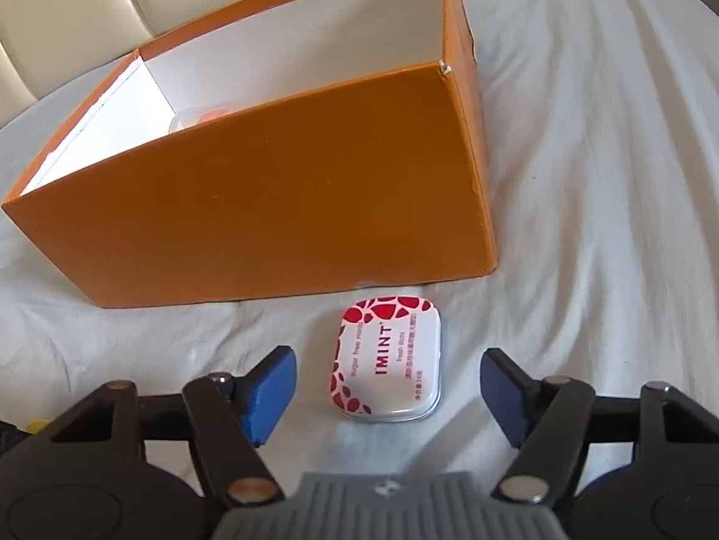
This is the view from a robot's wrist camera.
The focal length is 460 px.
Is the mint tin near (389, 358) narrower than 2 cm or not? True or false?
false
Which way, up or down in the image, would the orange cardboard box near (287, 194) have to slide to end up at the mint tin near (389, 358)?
down
